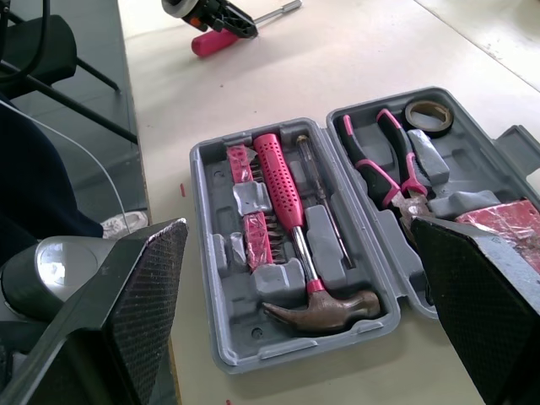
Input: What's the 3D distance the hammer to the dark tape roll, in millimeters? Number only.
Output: 150
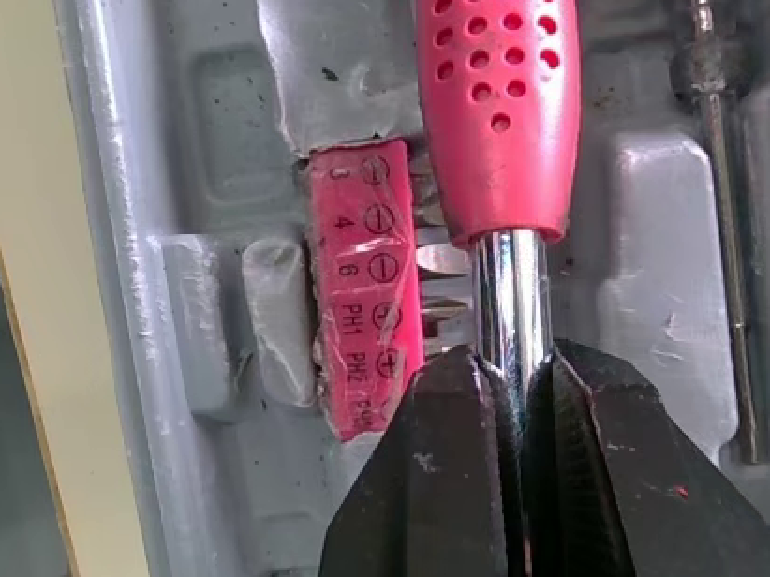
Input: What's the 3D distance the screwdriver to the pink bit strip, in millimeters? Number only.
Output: 63
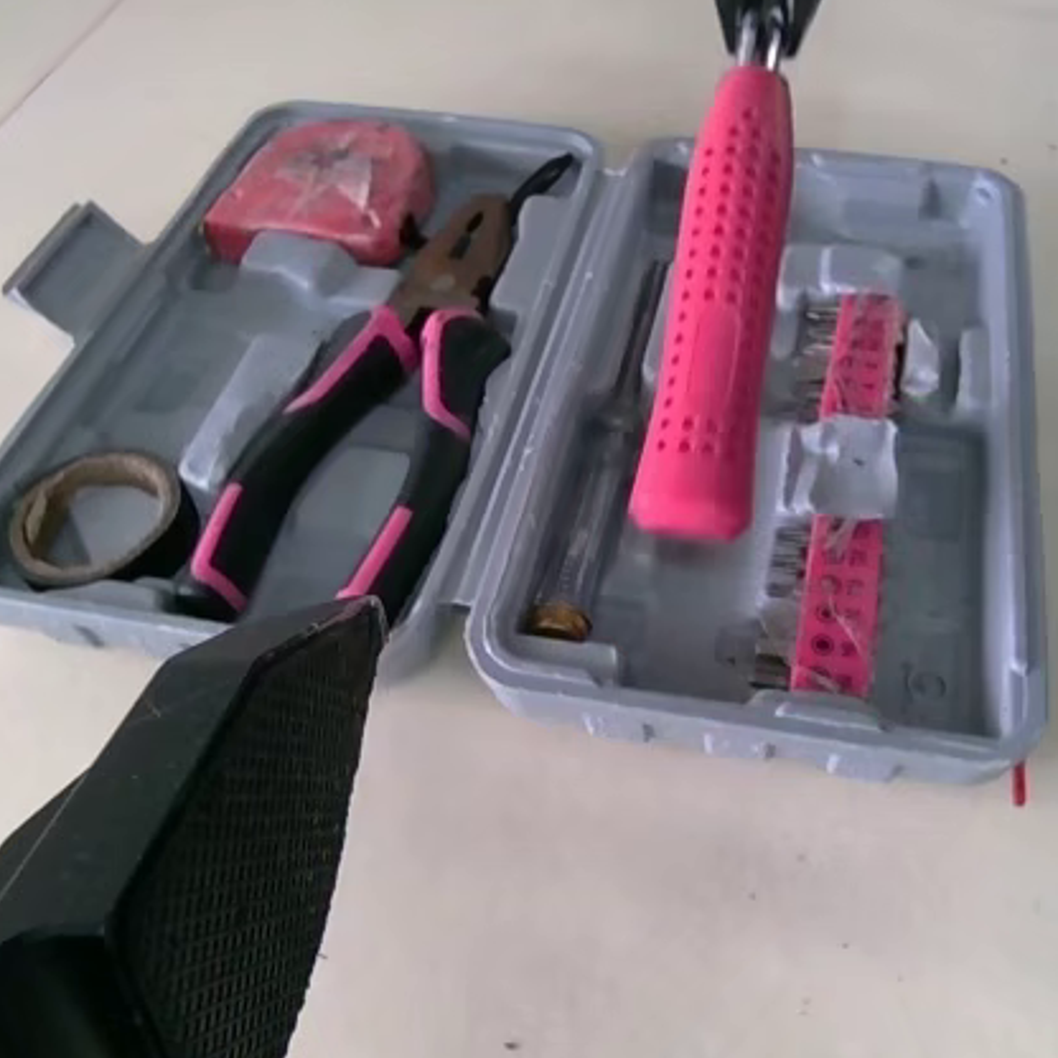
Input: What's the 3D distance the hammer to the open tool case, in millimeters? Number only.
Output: 85
